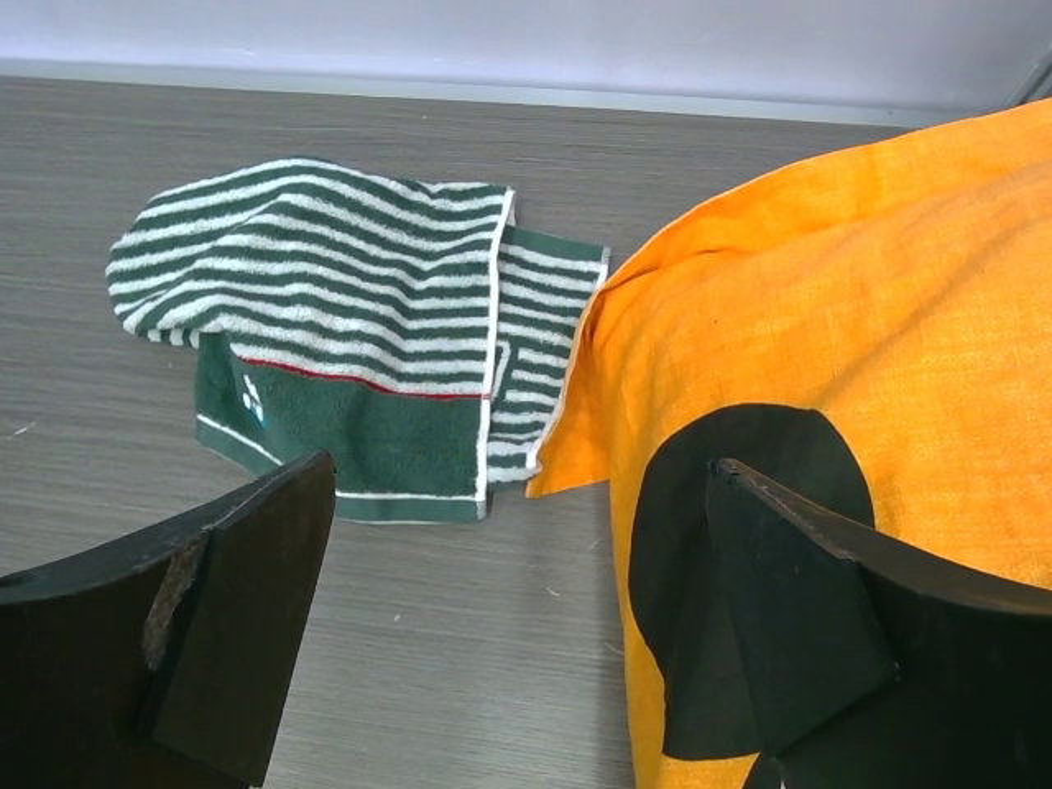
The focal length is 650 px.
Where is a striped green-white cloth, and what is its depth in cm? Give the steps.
Location: (373, 319)
Edges: (115, 245), (560, 398)
Apparent size = sqrt((560 - 115)**2 + (398 - 245)**2) = 471 px
Physical size ~ 32.9 cm
Depth = focal length * physical size / apparent size = 650 * 32.9 / 471 = 45.4 cm
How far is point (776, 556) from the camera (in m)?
0.107
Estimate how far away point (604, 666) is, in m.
0.372
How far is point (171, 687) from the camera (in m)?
0.083
